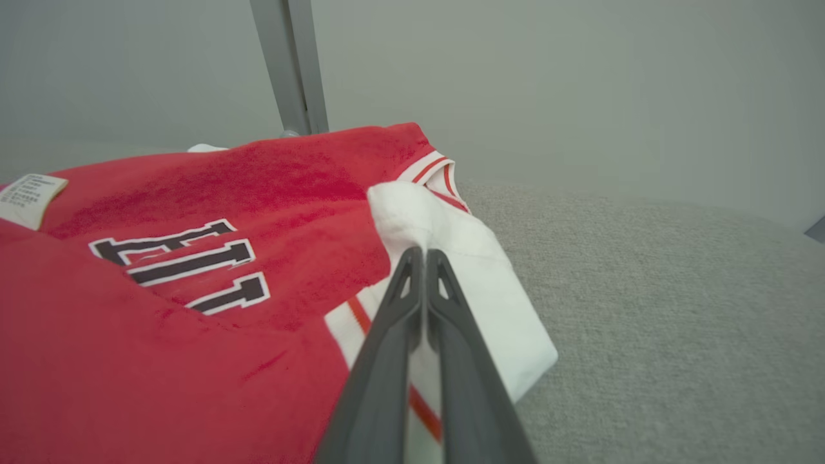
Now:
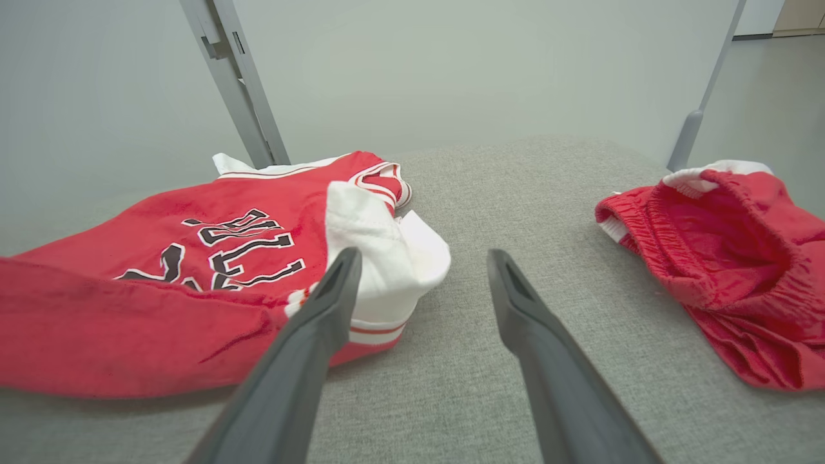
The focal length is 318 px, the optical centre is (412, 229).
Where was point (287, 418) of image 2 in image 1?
on the gripper
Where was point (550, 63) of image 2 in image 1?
[725, 79]
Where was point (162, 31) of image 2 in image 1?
out of view
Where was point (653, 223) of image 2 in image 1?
out of view
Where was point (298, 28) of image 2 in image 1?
out of view
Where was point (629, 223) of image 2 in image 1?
out of view
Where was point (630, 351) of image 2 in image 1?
out of view
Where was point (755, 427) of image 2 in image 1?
out of view
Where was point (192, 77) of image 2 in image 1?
out of view
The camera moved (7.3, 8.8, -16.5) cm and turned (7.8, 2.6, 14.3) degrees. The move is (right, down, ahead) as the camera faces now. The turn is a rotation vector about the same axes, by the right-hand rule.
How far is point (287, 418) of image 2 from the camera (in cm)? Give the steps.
Match in image 1: it moves with the camera, so can't triangulate
Depth by eye ~ 5.7 cm
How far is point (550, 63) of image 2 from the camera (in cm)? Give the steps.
Match in image 1: (725, 79)
Lens distortion: too large to triangulate
Depth by eye ~ 62.0 cm
